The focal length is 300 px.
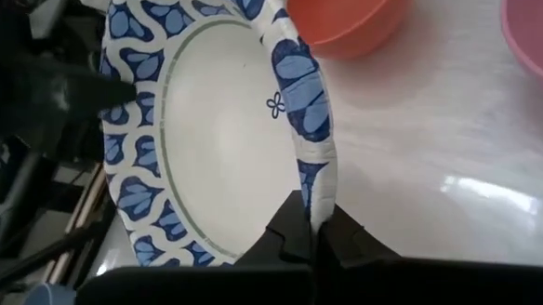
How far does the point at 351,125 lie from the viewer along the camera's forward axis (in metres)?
0.309

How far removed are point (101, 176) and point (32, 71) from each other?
1.740 feet

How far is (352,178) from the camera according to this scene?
28.6cm

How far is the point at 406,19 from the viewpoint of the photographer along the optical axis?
12.33 inches

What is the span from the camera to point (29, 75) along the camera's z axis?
0.537 feet

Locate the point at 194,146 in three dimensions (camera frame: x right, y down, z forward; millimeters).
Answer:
(-46, -3, 182)

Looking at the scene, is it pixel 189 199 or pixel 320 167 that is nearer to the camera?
pixel 320 167

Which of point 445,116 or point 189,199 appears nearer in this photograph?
point 189,199

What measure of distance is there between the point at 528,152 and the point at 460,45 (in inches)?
4.32

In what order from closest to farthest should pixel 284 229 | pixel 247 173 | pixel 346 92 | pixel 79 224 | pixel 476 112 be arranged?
pixel 284 229 → pixel 247 173 → pixel 476 112 → pixel 346 92 → pixel 79 224

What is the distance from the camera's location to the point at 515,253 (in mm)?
199

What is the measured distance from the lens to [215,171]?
175 mm

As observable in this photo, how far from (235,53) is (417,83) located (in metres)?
0.198

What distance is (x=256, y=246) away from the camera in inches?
2.60

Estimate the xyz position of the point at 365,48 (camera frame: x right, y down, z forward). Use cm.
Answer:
(9.6, -10.5, 30.7)

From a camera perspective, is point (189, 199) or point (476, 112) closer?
point (189, 199)

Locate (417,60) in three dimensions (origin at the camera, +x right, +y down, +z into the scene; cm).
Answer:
(13.9, -8.7, 28.8)

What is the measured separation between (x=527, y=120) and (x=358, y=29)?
0.152 meters

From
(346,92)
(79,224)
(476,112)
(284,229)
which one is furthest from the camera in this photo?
(79,224)

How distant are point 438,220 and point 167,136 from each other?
0.207 m

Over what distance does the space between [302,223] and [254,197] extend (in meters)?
0.079

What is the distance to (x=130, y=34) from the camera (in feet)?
0.544

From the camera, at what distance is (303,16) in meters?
0.366
